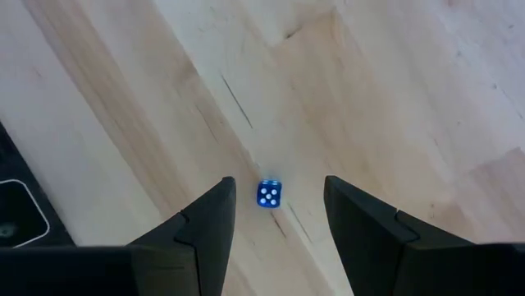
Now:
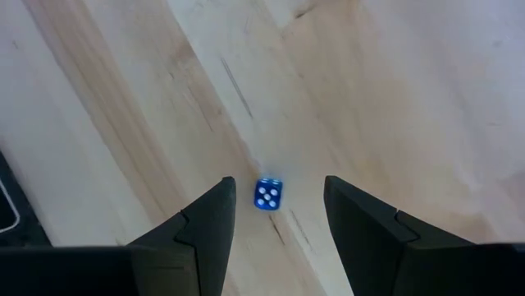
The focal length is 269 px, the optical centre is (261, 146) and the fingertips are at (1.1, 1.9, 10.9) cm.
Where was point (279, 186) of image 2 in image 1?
[278, 186]
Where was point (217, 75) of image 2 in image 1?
[218, 90]
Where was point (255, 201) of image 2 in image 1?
[258, 200]
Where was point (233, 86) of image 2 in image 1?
[233, 99]
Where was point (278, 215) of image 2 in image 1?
[279, 211]
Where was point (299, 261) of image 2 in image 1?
[300, 252]
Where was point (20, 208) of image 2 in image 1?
[49, 219]
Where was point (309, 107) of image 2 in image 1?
[302, 115]
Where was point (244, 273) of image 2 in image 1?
[250, 264]
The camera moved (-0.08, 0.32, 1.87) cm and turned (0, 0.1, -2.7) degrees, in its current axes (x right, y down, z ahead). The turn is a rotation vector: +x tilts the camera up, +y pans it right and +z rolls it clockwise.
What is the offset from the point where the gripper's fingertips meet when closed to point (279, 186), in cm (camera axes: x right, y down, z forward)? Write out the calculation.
Same point in image 1: (278, 186)
Lens distortion: small
Without the rotation = (278, 186) rotated by (0, -0.1, 2.7) degrees = (276, 187)
Parallax in x = 276 - 279 = -3 px, too small to triangulate
Depth ≈ 13.8 cm
Right of the camera = (x - centre x) * depth / focal length = (279 - 261) * 13.8 / 269 = 0.9 cm
Down from the camera = (y - centre y) * depth / focal length = (186 - 146) * 13.8 / 269 = 2.1 cm
Offset = (right, down, depth) - fingertips = (0.9, 2.1, 13.8) - (1.1, 1.9, 10.9) = (-0.2, 0.2, 2.9) cm
Is that point where the fingertips would close? no
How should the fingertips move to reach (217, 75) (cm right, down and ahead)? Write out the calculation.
Same point in image 1: (218, 90)
Lens distortion: small
Without the rotation = (218, 90) rotated by (0, -0.1, 2.7) degrees = (220, 88)
Parallax in y = 88 - 75 = 13 px
Pixels from centre = 88 - 146 = -58 px
Depth = (focal length * move down - pixels from centre * move ahead) / parallax = (269 * 0.32 - (-58) * 1.87) / 13 = (86.08 - (-108.46)) / 13 = 194.54 / 13 = 15.0 cm
Right of the camera = (x - centre x) * depth / focal length = (217 - 261) * 15.0 / 269 = -2.5 cm
Down from the camera = (y - centre y) * depth / focal length = (75 - 146) * 15.0 / 269 = -4.0 cm
Offset = (right, down, depth) - fingertips = (-2.5, -4.0, 15.0) - (1.1, 1.9, 10.9) = (-3.6, -5.9, 4.1) cm
Is that point where the fingertips would close? no
